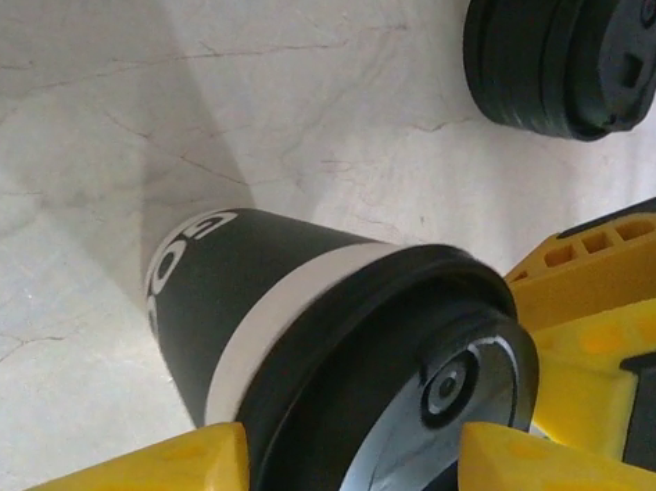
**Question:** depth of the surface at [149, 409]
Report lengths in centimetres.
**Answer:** ~21.6 centimetres

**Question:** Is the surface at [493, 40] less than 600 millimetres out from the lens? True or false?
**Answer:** true

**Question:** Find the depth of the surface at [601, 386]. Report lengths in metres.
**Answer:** ~0.121 metres

